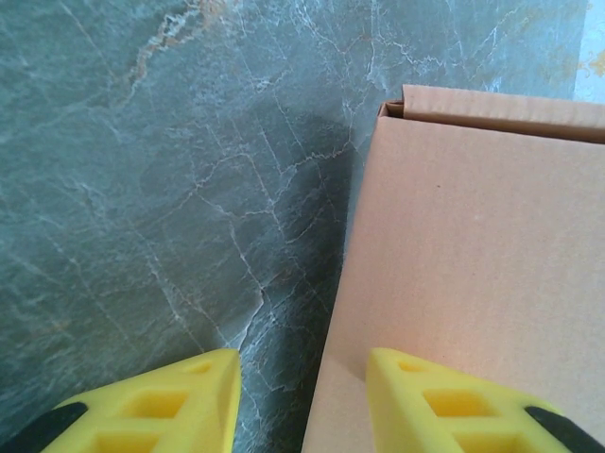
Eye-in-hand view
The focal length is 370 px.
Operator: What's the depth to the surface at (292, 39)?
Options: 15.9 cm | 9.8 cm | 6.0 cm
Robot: 9.8 cm
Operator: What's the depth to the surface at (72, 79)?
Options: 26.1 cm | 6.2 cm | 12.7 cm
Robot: 6.2 cm
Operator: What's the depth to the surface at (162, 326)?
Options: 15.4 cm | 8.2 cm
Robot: 8.2 cm
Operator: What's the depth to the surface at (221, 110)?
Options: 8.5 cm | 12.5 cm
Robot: 8.5 cm
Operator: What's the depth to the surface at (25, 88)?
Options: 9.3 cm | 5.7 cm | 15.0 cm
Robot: 5.7 cm
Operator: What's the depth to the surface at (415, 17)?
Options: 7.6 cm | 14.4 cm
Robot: 14.4 cm
